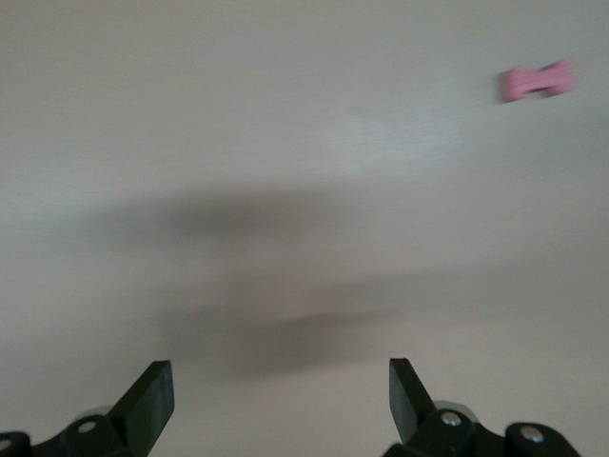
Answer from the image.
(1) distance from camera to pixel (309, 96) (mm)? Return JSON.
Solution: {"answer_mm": 207}
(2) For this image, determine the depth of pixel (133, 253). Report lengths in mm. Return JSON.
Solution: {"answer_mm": 220}
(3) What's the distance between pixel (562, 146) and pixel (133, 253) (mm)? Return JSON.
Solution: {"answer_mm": 259}
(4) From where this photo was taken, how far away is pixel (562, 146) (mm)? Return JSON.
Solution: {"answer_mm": 209}
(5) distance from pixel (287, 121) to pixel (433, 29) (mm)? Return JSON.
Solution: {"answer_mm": 95}
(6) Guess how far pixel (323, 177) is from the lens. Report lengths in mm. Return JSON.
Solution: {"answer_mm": 213}
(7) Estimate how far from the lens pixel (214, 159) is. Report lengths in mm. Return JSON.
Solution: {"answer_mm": 212}
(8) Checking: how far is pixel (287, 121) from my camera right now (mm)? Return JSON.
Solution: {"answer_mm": 209}
